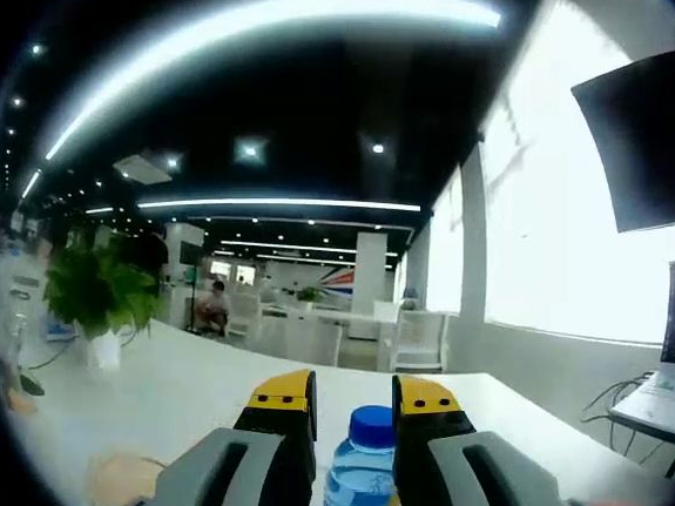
**Question:** distance camera the surface at column 479, row 265
**Answer:** 2.12 m.

**Question:** Measure the straight-line distance from the surface at column 290, row 254 to the surface at column 414, row 299.
**Answer:** 2.74 m.

**Question:** Find the depth of the surface at column 554, row 136.
**Answer:** 0.92 m.

**Question:** Could you check which is nearer to the camera, the surface at column 242, row 197 or the surface at column 290, row 254?
**Answer:** The surface at column 242, row 197.

**Question:** How far away from the viewer does the surface at column 454, row 130 sit?
**Answer:** 2.51 m.

**Question:** Depth of the surface at column 379, row 48 from the viewer?
**Answer:** 1.59 m.

